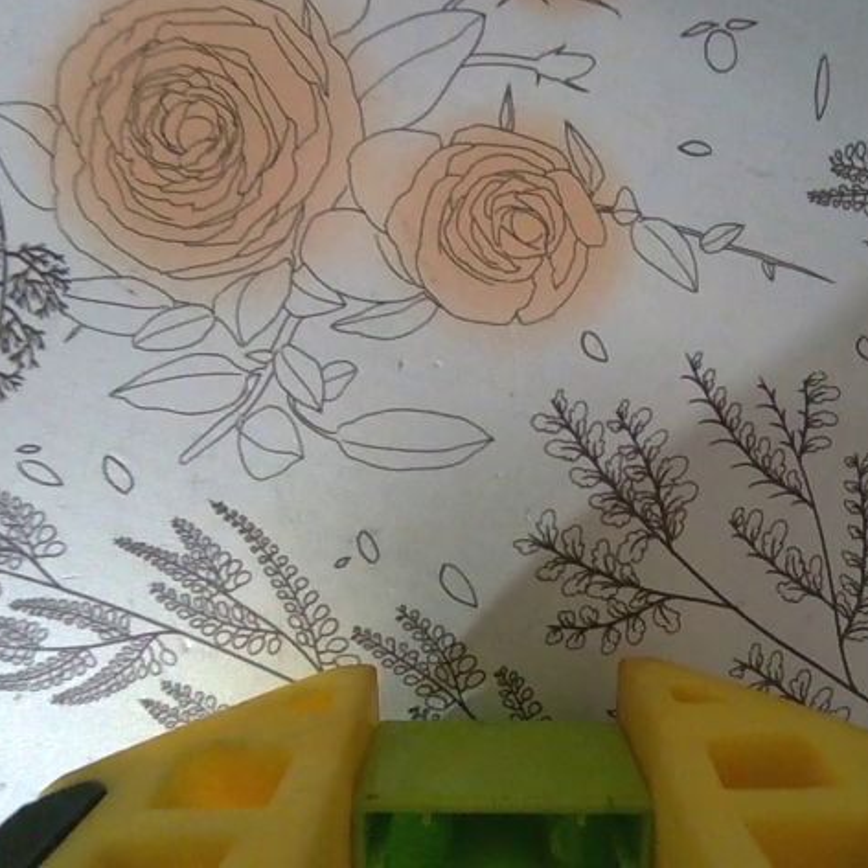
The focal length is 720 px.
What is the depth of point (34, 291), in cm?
9.4
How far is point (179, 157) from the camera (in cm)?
9.4
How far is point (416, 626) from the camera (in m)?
0.097
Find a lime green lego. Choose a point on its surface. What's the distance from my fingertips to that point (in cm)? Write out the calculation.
Where the fingertips would meet: at (498, 699), depth ≈ 9.3 cm
Lime green lego: at (453, 793), depth ≈ 7.8 cm
Ahead = object depth - fingertip depth = 7.8 - 9.3 = -1.5 cm
Right of the fingertips ≈ -0.5 cm
Down from the fingertips ≈ 0.4 cm
Total distance = √(ahead² + right² + down²) = √((-1.5)² + (-0.5)² + 0.4²) = 1.6 cm
